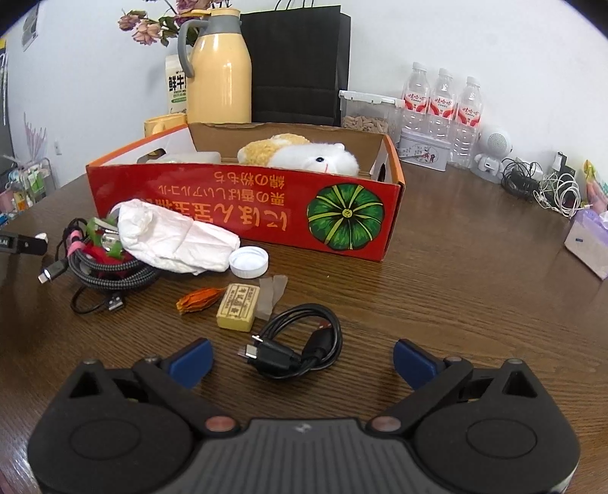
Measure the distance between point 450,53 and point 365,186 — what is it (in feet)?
1.885

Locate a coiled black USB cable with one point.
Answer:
(300, 346)

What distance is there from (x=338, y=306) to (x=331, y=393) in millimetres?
66

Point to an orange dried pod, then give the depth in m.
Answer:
[200,298], 0.177 m

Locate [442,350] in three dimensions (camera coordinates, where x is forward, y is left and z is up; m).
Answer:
(0.165, -0.090, -0.049)

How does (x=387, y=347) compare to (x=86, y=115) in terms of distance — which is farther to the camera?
(x=86, y=115)

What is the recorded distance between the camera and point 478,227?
0.312m

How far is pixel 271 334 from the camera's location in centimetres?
16.4

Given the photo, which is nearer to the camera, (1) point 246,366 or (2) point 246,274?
(1) point 246,366

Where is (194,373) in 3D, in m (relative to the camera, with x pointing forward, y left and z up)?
(0.110, 0.047, -0.042)

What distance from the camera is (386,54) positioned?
488mm

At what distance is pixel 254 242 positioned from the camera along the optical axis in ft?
0.804

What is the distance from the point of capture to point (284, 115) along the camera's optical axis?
55.9 cm

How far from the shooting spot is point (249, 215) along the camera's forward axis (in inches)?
9.07

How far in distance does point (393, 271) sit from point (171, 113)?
25.50 inches

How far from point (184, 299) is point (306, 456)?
0.151 metres

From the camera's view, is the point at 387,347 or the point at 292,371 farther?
the point at 387,347

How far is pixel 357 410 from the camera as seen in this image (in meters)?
0.134

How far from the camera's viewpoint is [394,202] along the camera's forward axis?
0.645 ft

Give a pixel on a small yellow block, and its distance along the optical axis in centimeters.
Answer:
(238,306), 17.1 centimeters
